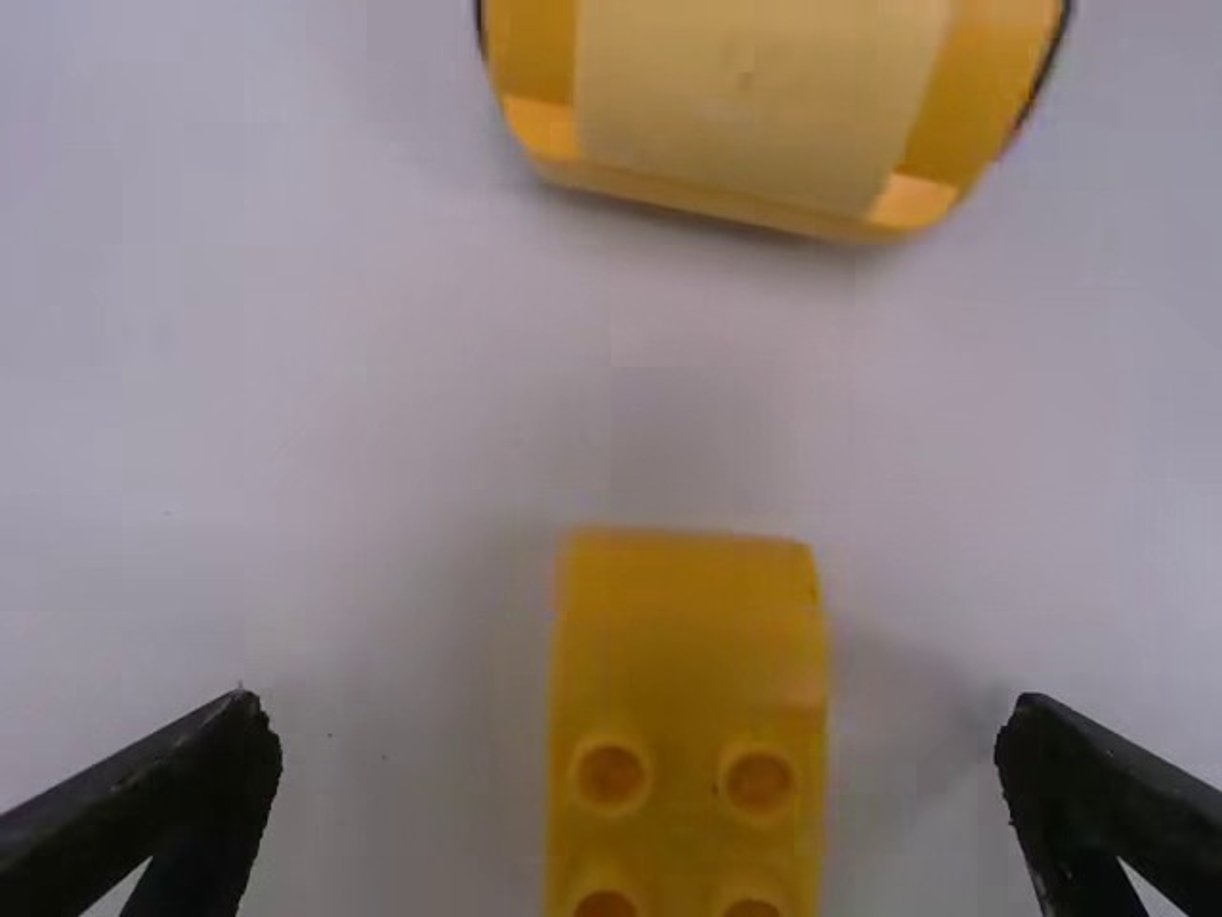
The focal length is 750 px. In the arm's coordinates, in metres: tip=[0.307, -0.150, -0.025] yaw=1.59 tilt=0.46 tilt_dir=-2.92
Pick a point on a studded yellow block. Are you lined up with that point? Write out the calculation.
Studded yellow block: at (690, 719)
Going straight down, the gripper lands at: (631, 736)
Error right in the picture ≈ 0.007 m
Error up in the picture ≈ 0.007 m
Picture right, in the arm's axes = (cos(yaw), sin(yaw)) = (cos(1.59), sin(1.59)) = (-0.019, 1.000)
Picture up, in the arm's axes = (-sin(yaw), cos(yaw)) = (-1.000, -0.019)
Move = error right × picture right + error up × picture up = 0.007 × (-0.019, 1.000) + 0.007 × (-1.000, -0.019) = (-0.007, 0.007) m
Target = tip + move = (0.307, -0.150) + (-0.007, 0.007) = (0.300, -0.143) m
Length of the move = √((-0.007)² + 0.007²) = 0.010 m
Lined up (within 0.02 m)? 0.010 < 0.02, so yes
